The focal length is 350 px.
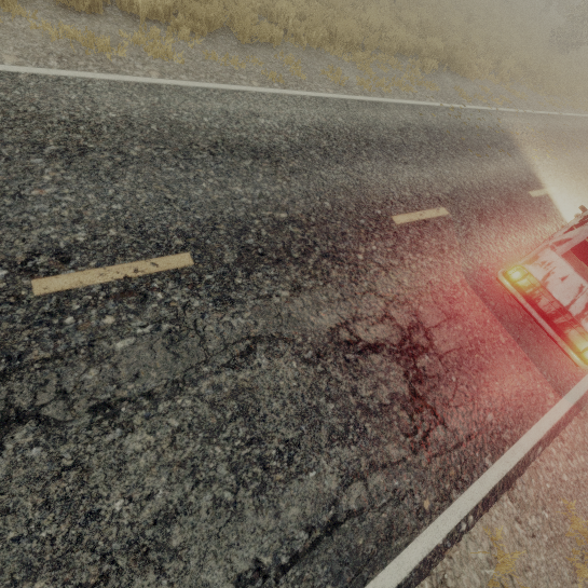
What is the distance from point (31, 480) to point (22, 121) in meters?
4.08

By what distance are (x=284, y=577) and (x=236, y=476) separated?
0.85 m

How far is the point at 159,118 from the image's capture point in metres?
5.09

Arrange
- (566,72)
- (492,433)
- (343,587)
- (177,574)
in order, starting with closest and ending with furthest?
(177,574), (343,587), (492,433), (566,72)

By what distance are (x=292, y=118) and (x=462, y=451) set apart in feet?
19.7

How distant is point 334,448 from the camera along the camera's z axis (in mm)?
3478

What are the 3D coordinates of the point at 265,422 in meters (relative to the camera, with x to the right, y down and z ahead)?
(-0.27, 1.24, 3.34)

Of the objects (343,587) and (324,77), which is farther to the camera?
(324,77)

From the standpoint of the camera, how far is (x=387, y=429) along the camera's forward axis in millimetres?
3805

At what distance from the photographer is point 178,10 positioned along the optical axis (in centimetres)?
732

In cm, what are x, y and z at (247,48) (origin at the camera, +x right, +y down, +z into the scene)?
(-105, -554, 773)

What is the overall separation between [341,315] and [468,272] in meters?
2.84

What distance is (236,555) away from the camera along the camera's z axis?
109 inches

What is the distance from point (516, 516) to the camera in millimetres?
4049

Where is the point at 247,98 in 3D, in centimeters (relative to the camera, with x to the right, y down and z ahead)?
(-85, -358, 630)

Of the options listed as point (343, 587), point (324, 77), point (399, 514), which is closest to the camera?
point (343, 587)

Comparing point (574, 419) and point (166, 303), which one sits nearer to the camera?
point (166, 303)

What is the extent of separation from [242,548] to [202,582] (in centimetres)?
35

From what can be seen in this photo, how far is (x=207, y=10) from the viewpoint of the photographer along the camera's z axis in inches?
279

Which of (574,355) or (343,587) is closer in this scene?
(343,587)

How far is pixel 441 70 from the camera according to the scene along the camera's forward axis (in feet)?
39.4

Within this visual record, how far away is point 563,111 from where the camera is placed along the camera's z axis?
49.5 feet

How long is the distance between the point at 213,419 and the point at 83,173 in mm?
3224
